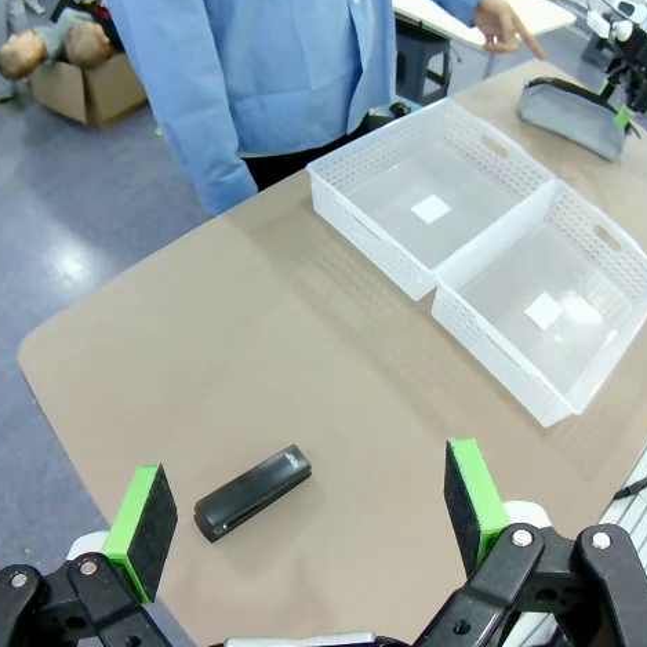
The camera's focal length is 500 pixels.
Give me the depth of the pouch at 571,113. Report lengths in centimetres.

approx. 73.5 centimetres

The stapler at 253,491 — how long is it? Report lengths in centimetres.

approx. 11.8 centimetres

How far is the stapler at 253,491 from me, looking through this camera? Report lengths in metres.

approx. 0.434 metres

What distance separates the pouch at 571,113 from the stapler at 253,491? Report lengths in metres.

approx. 0.829 metres

